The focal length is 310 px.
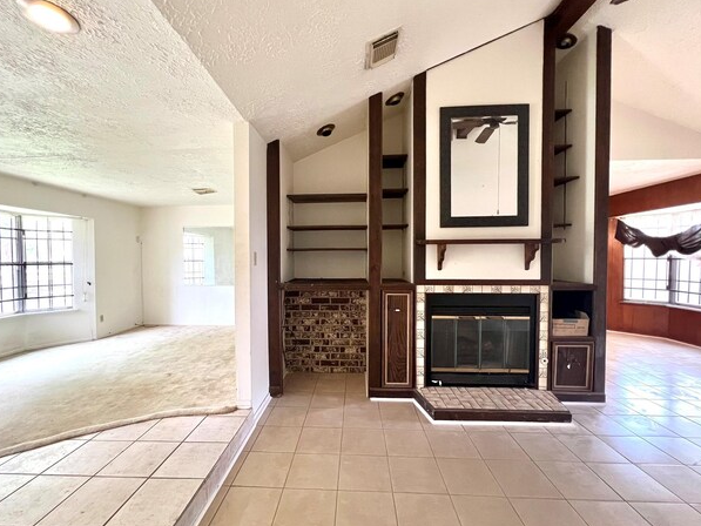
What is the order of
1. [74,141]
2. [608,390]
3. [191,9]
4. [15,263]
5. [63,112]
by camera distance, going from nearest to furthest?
[191,9], [63,112], [74,141], [608,390], [15,263]

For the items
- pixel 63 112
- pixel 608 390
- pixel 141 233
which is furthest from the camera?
pixel 141 233

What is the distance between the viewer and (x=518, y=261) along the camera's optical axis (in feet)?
9.41

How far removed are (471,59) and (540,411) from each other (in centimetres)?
308

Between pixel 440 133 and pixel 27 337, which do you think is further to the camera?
pixel 27 337

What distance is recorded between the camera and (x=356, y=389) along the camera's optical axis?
311 cm

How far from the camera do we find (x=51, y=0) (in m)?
1.18

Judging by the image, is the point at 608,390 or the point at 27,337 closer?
the point at 608,390

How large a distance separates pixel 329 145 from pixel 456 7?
71.1 inches

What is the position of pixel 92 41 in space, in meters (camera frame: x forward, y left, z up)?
(1.39, 1.19, 1.02)

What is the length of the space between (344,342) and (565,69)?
12.2 feet

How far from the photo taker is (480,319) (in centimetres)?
290

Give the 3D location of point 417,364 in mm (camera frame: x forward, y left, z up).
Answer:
(2905, -627, -963)

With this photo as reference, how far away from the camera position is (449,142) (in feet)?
9.23

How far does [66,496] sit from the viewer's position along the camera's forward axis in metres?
1.52

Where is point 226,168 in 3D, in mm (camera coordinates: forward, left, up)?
(3519, 1441, 1086)

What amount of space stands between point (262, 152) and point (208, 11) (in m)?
1.45

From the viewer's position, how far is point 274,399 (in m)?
2.85

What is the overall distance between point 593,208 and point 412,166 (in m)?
1.70

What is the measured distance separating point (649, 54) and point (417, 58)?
2356 millimetres

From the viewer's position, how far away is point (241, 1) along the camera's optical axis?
54.0 inches

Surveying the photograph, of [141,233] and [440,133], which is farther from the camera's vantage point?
[141,233]

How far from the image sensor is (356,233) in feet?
12.0
